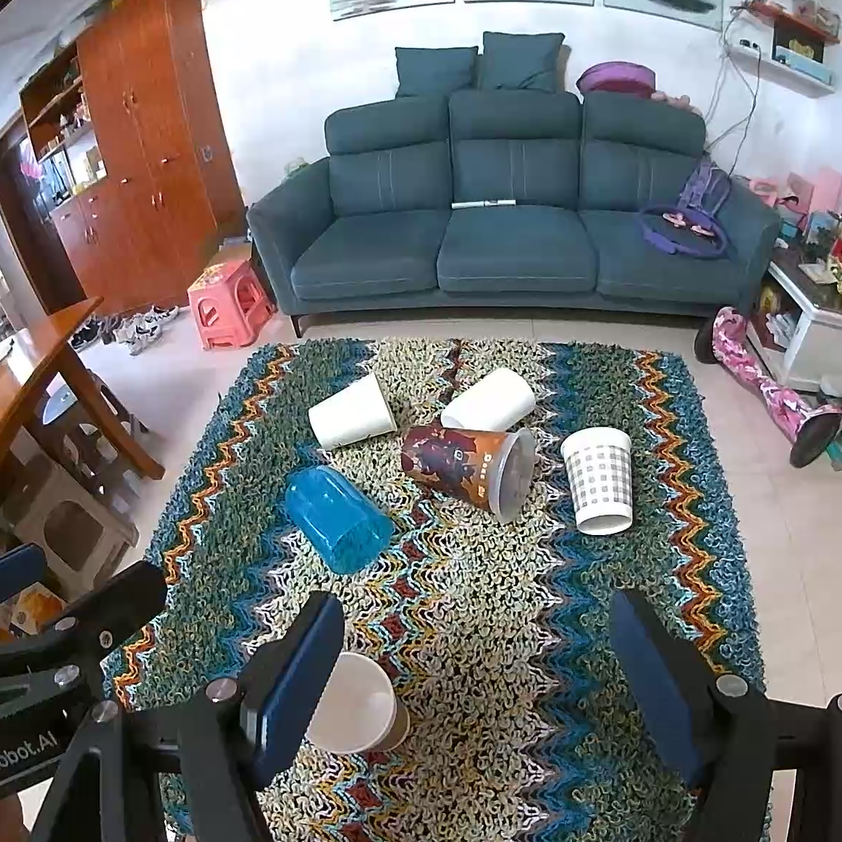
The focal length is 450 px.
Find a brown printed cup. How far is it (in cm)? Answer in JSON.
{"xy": [468, 467], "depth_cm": 38.9}
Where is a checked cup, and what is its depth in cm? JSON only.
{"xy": [598, 478], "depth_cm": 38.6}
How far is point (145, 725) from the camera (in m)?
0.063
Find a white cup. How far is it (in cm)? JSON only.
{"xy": [355, 702], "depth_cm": 25.4}
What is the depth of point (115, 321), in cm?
206.2
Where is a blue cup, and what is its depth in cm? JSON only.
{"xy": [337, 519], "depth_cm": 36.6}
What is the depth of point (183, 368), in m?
1.730
